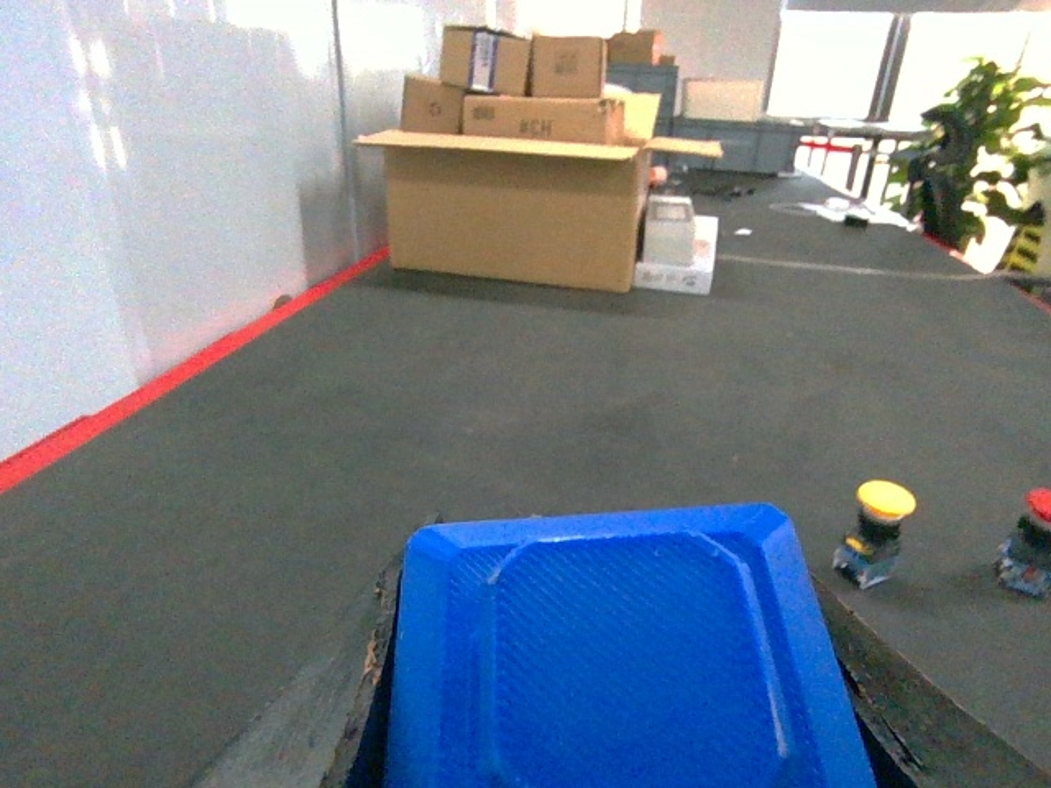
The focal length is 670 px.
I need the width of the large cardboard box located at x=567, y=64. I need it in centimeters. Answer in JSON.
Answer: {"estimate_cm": 12.4}
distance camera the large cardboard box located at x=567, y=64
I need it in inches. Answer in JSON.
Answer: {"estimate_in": 44.4}
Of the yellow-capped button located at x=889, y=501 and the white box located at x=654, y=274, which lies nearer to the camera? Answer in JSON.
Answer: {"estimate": "yellow-capped button"}
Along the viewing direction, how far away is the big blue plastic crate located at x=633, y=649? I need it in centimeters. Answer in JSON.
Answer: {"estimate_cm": 6.9}
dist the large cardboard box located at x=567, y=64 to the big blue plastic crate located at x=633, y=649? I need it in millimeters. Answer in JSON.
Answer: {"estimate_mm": 1226}
